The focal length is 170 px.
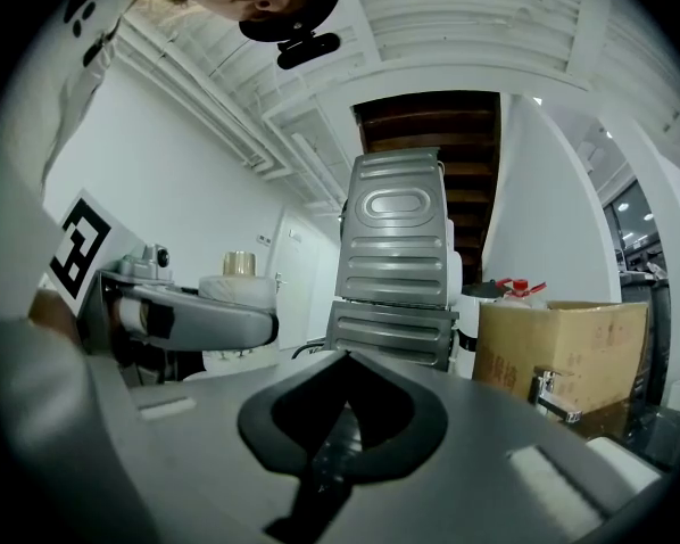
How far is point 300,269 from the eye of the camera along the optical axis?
268.9 cm

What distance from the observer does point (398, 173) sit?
2.460 feet

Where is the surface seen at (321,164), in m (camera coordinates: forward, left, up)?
(1.690, 0.217, 1.169)

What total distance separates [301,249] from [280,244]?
18.29 inches

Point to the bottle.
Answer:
[239, 265]

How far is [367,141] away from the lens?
1.359 m

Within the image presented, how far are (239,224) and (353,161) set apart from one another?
4.652ft

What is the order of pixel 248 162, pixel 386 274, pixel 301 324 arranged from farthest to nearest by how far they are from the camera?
pixel 301 324
pixel 248 162
pixel 386 274

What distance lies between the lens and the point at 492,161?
102.0cm

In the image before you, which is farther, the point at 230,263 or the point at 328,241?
the point at 328,241

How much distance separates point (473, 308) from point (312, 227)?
2.579 metres

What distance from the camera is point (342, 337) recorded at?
69.2 centimetres

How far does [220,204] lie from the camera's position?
1.501 m

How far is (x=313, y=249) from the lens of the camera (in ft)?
9.680

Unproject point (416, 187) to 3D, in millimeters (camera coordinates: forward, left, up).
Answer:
(699, -351, 392)

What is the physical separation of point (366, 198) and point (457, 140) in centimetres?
117.9

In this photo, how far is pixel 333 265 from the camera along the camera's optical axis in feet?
11.723

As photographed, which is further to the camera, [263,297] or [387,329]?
[387,329]

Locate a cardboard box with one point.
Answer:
[563,346]
